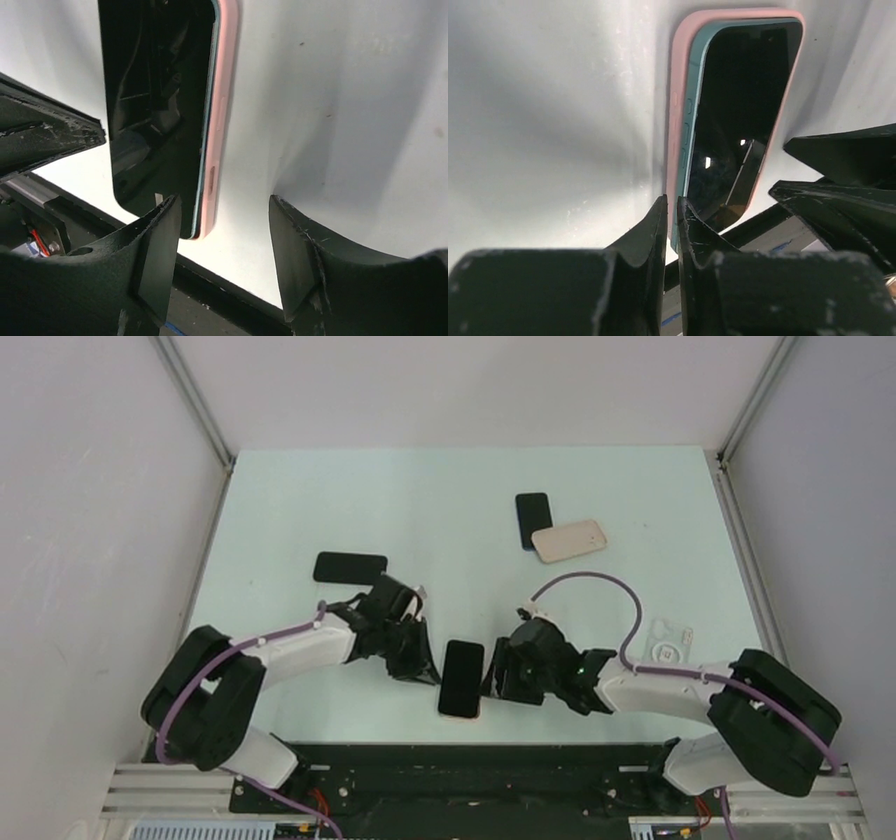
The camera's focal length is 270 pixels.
> If the end effector travels 0.05 metres straight along where it's pointed, does it stop short of the pink phone case at (676, 105)?
(A) Yes
(B) No
(B)
> What left-right shift would put the TCP in line with the pink phone case at (676, 105)?
Right 0.003 metres
